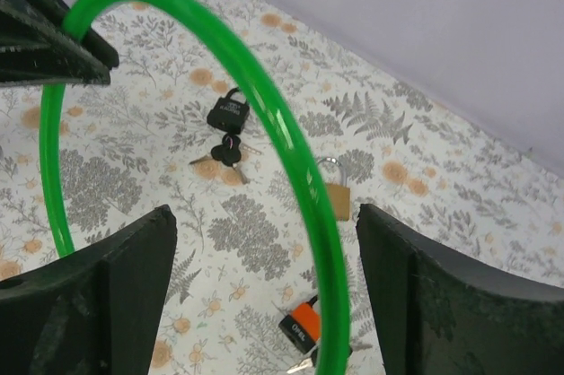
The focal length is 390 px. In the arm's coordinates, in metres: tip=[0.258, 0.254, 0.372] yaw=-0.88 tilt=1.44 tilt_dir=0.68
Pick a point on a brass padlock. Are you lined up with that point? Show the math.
Brass padlock: at (339, 191)
Spot straight below the gripper: (244, 344)
Gap right in the image: about 0.129 m
Gap up in the image: about 0.202 m
Image right, in the arm's axes = (cos(yaw), sin(yaw)) = (cos(-0.88), sin(-0.88)) = (0.637, -0.771)
Image up, in the arm's axes = (-sin(yaw), cos(yaw)) = (0.771, 0.637)
Move = gap right * image right + gap up * image up = 0.129 * (0.637, -0.771) + 0.202 * (0.771, 0.637) = (0.238, 0.029) m
Goal = tip + move = (0.258, 0.254) + (0.238, 0.029) = (0.496, 0.283) m
Distance to move = sqrt(0.238^2 + 0.029^2) = 0.240 m
Lined up (within 0.02 m)? 0.240 >= 0.02, so no
